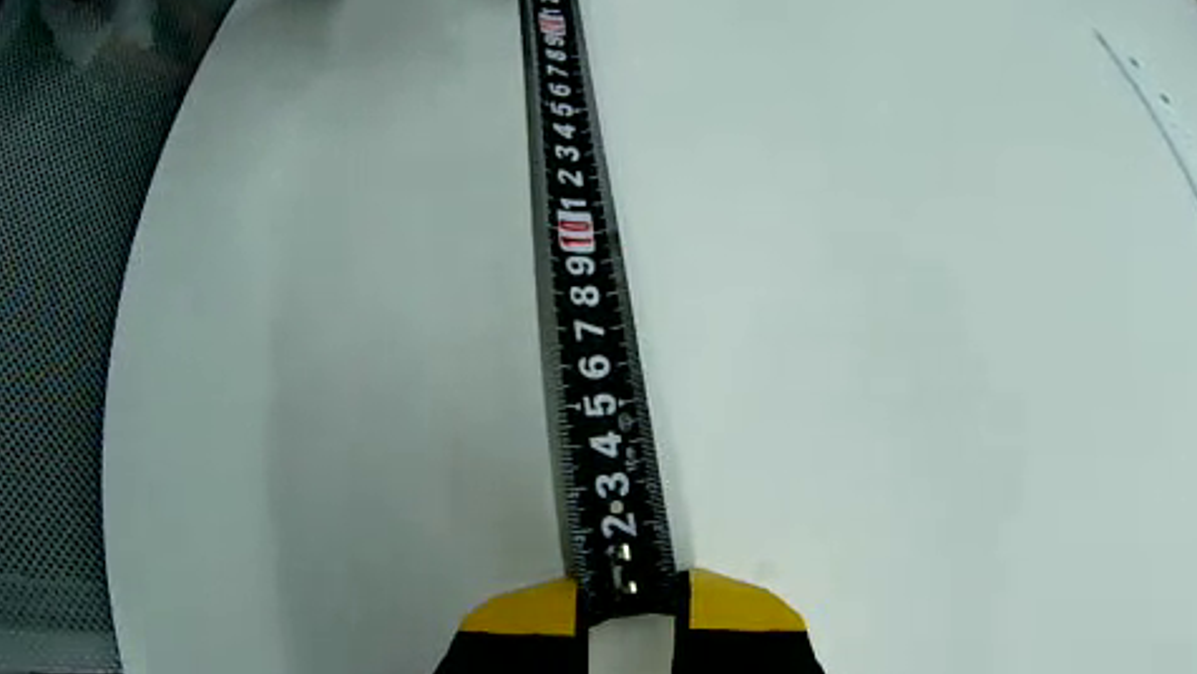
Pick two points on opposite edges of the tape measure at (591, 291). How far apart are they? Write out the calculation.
Actual size ≈ 2.3 cm
Endpoints: (541, 299), (628, 286)
Size in pixels = √((628 - 541)² + (299 - 286)²) = 88 px
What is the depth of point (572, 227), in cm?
14.0
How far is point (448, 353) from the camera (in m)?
0.145
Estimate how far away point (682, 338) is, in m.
0.147
